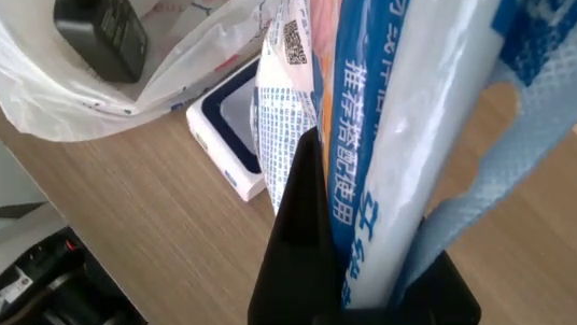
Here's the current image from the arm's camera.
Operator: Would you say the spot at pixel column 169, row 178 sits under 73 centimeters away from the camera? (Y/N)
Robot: Y
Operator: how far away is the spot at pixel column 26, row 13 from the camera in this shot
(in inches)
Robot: 12.6 inches
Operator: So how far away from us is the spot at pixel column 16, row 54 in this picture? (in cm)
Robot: 30.3 centimeters
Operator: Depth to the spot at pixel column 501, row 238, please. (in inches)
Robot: 14.2 inches
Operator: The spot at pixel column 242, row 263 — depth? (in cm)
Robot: 32.9 centimeters
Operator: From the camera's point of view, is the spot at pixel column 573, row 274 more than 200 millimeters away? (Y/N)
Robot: Y
